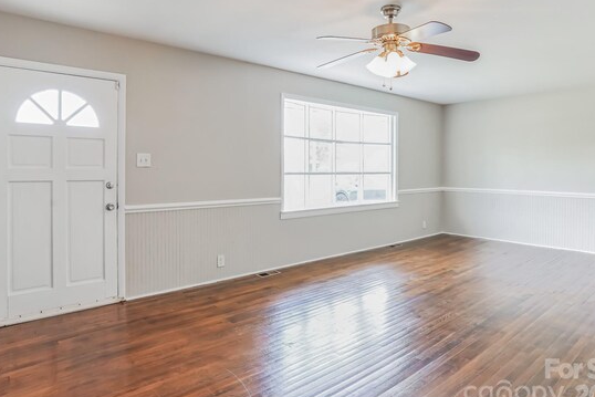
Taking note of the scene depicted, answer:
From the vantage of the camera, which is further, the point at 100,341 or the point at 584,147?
the point at 584,147

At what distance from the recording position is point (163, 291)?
3.70m

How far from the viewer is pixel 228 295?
3.63 meters

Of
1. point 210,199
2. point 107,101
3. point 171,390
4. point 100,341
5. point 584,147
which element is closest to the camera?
point 171,390

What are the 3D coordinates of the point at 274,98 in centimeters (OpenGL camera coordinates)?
(-27, 117, -445)

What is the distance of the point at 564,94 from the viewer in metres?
5.42

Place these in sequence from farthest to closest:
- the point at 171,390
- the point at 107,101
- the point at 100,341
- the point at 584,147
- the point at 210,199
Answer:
the point at 584,147
the point at 210,199
the point at 107,101
the point at 100,341
the point at 171,390

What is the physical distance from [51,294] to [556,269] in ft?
17.3

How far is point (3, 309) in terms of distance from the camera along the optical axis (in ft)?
9.68

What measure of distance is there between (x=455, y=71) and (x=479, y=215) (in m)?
3.05

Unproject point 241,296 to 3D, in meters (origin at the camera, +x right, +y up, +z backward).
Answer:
(-0.52, -0.92, -3.60)

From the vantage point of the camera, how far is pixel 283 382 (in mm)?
2184

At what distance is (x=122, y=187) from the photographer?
3.41 meters

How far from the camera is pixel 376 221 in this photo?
5.75m

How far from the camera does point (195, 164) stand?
3.86 metres

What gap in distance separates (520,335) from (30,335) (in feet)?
11.6

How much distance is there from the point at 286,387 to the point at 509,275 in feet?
10.7

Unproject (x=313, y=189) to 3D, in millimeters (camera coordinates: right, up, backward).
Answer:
(215, 120, -5058)

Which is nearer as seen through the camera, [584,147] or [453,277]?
[453,277]

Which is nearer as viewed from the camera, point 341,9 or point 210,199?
point 341,9

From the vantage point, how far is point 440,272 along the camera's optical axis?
4.40 m

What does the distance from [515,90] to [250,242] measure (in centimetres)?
441

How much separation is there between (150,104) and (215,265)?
1.73 metres
